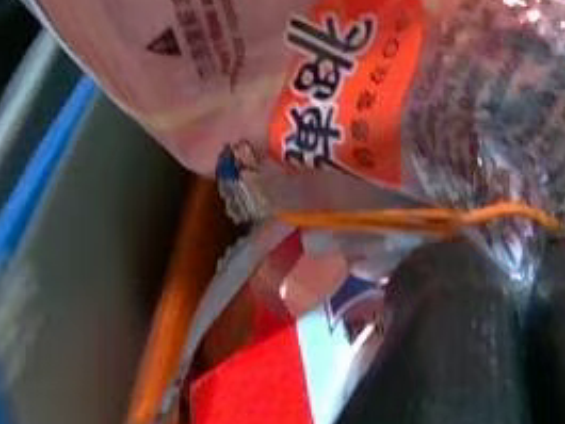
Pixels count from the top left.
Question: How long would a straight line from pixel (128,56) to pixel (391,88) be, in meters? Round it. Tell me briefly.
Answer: 0.03 metres or so.

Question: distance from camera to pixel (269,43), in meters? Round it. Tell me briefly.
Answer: Around 0.10 metres.

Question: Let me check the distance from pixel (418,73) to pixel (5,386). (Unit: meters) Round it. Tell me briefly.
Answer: I get 0.23 metres.

